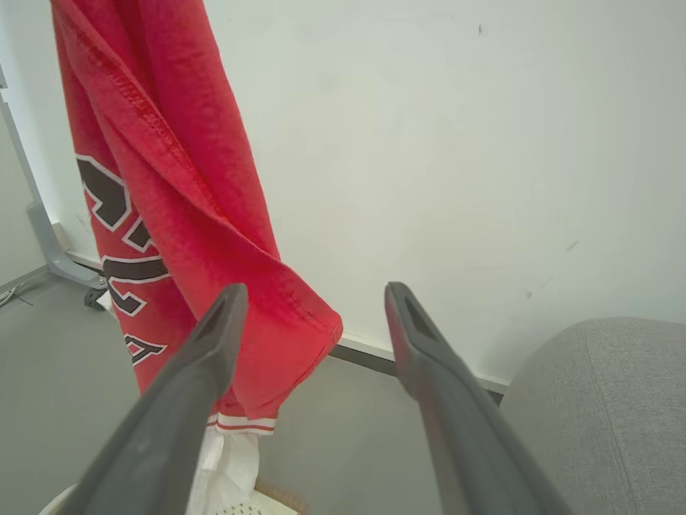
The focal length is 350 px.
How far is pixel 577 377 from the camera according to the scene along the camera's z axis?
0.328 metres

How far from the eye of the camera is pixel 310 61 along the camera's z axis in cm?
51.3

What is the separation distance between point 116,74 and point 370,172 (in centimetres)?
41.3

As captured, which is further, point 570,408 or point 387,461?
point 387,461

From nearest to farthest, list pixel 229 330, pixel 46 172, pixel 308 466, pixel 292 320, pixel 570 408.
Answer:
pixel 229 330 → pixel 292 320 → pixel 570 408 → pixel 308 466 → pixel 46 172

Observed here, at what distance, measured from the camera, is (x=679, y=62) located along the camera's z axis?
37.4cm

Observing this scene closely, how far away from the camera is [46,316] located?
0.802m

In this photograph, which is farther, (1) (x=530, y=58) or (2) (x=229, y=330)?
(1) (x=530, y=58)

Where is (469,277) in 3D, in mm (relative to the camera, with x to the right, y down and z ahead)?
(199, 33, 555)

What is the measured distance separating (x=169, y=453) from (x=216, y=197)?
6.09 inches

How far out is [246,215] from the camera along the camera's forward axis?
201 millimetres

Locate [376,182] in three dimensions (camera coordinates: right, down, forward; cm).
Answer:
(5.1, -11.4, 55.0)

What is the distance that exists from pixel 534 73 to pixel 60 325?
1.032m

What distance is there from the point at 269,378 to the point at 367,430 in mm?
460

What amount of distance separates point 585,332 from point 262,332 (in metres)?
0.349

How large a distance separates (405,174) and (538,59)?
0.661ft

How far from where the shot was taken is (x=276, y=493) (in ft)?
1.233

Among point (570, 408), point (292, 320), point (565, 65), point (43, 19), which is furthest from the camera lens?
point (43, 19)

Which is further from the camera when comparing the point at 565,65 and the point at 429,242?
the point at 429,242

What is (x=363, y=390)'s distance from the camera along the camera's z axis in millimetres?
666

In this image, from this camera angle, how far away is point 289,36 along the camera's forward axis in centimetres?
50.9

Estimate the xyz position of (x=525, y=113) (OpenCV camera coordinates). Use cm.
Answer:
(22.3, -17.6, 44.6)

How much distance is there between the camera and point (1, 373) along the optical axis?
0.647 metres
